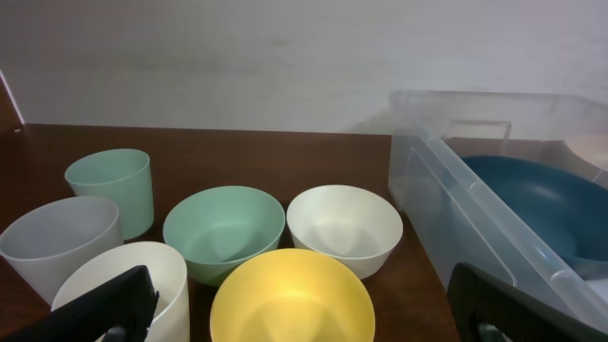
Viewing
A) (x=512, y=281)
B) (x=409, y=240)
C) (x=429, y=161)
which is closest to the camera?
(x=512, y=281)

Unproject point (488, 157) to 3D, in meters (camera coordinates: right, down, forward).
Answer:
(0.252, -0.020, 0.420)

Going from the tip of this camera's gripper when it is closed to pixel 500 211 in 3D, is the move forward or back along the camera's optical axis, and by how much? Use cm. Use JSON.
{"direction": "forward", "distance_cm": 9.8}

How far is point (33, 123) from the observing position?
615 millimetres

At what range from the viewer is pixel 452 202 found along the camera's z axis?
26.9 centimetres

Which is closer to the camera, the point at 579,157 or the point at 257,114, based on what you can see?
the point at 579,157

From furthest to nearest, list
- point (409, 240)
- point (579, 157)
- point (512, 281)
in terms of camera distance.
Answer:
point (579, 157) > point (409, 240) > point (512, 281)

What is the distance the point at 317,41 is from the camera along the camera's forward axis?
0.54 meters

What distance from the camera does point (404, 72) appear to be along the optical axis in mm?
568

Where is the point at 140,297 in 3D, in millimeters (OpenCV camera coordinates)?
(-47, 36, 88)

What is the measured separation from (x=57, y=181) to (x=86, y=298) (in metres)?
0.48

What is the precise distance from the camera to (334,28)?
52.9 centimetres

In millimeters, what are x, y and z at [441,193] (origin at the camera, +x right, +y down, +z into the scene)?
(129, 20, 290)

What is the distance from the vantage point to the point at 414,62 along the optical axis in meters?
0.56

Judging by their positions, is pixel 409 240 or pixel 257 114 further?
pixel 257 114

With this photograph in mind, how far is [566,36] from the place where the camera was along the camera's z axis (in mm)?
536

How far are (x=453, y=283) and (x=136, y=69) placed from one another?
630 mm

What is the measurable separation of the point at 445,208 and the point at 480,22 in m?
0.41

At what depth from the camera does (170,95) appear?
23.18 inches

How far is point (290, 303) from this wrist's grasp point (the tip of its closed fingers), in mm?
205

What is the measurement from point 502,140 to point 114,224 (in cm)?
49.3

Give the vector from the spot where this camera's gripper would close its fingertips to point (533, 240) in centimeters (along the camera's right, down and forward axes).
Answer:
(12.6, 0.4, 7.2)

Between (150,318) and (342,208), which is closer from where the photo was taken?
(150,318)

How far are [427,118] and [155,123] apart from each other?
508mm

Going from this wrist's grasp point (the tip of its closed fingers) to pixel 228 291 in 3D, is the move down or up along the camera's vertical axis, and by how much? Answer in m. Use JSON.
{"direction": "down", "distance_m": 0.061}

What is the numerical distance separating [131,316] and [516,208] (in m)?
0.46

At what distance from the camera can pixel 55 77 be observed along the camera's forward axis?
56.9cm
